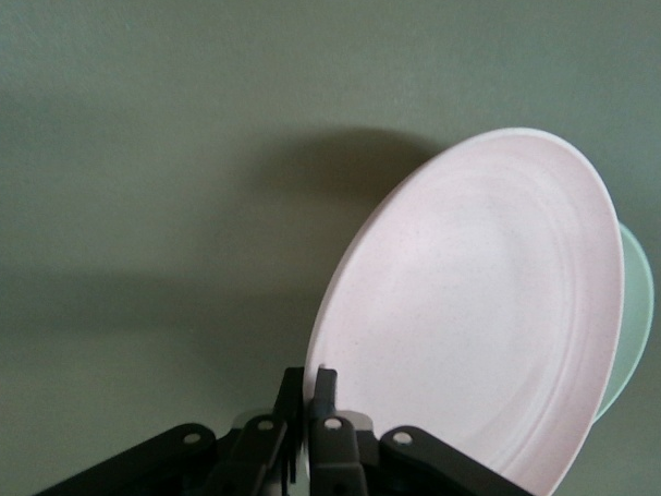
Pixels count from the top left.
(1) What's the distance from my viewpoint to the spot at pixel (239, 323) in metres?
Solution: 0.240 meters
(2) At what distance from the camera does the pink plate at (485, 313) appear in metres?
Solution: 0.197 meters
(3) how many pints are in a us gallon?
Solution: 8 pints
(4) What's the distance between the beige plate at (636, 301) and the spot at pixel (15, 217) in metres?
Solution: 0.365 meters
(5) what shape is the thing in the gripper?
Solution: round and shallow
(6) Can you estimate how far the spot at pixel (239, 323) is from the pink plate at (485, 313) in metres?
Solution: 0.133 meters
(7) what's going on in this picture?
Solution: a black gripper is holding a pale pink plate by its rim, with a mint green dish partly hidden behind it on a plain grey-green surface.
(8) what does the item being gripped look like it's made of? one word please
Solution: plastic
